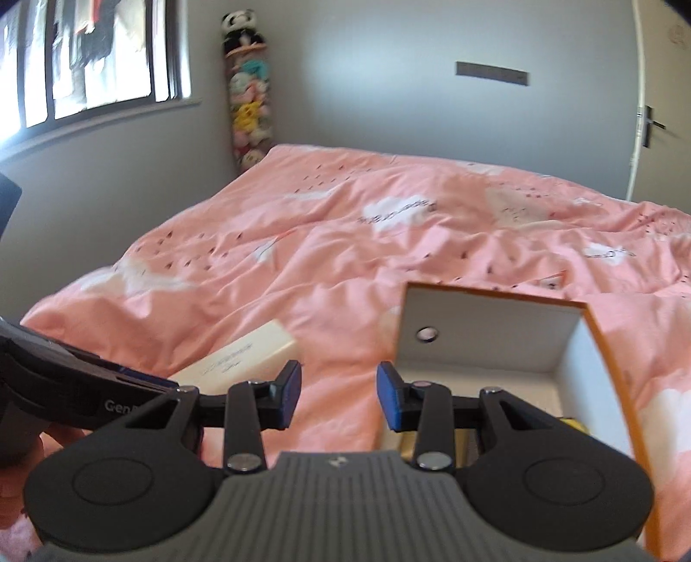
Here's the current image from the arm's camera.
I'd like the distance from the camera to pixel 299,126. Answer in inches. 75.5
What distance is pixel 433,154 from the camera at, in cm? 176.1
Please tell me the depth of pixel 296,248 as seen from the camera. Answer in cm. 57.6
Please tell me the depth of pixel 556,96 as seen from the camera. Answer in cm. 128.1
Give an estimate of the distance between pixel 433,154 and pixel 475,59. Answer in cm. 66.7
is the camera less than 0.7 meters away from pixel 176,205 No
